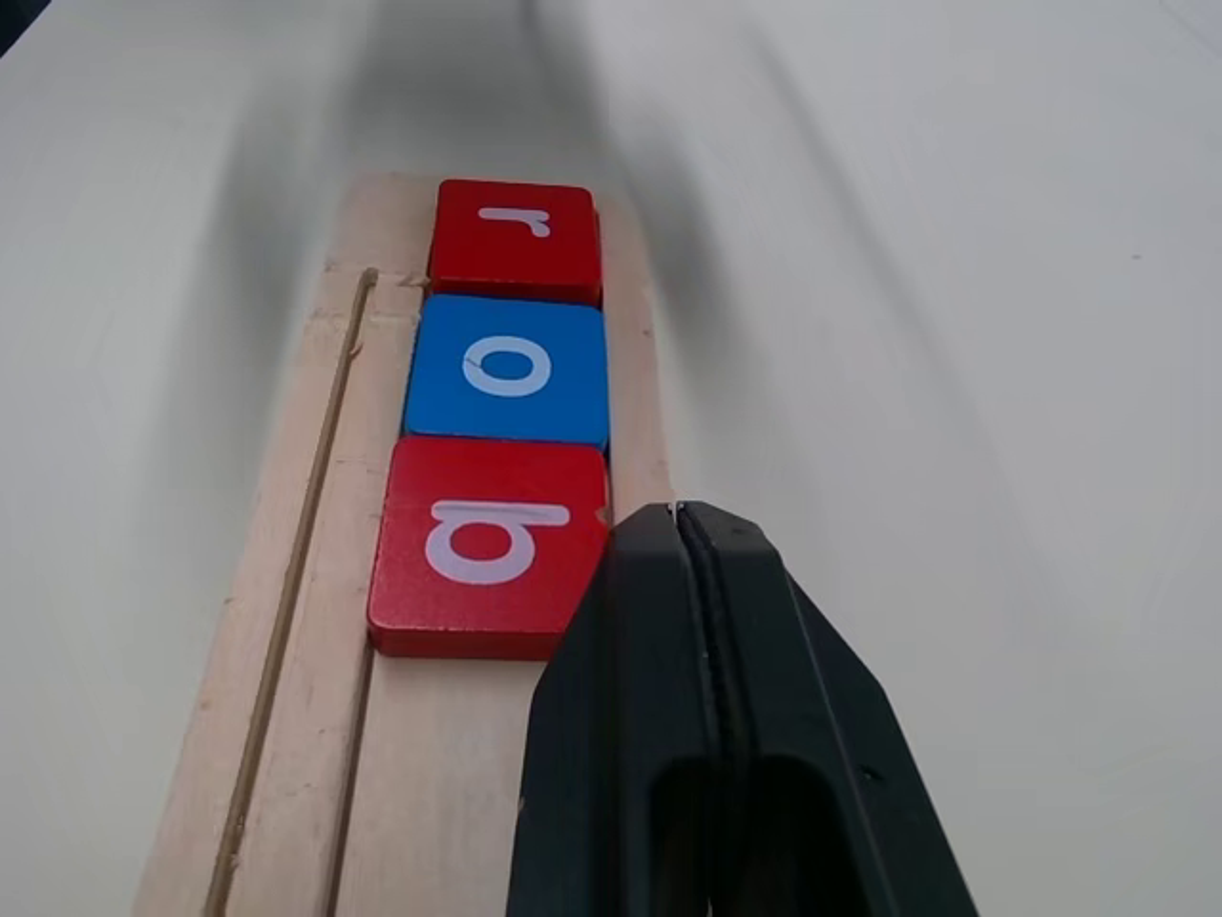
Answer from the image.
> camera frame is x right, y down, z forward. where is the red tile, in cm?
(-1.5, 1.0, 10.3)
